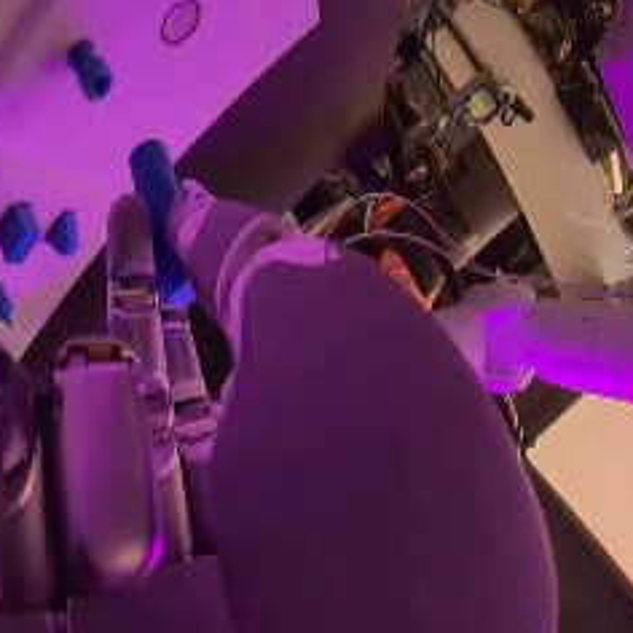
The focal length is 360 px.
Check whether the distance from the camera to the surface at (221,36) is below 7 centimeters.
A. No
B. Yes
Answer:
A
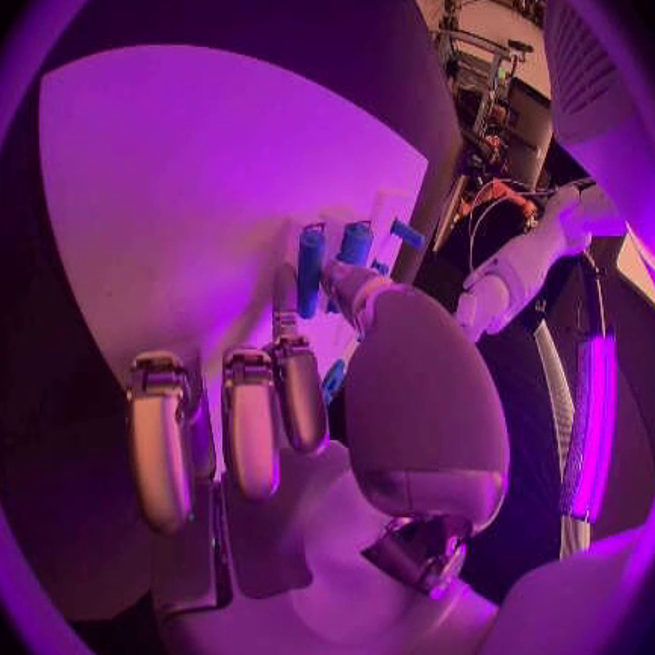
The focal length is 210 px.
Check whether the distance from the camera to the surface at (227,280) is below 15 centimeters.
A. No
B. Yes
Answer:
B
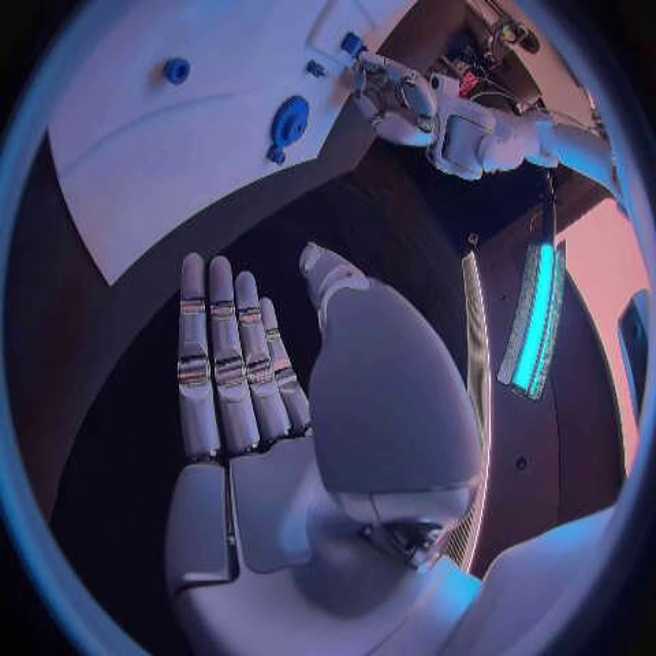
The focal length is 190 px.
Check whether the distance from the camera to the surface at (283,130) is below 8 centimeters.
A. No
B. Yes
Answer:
A
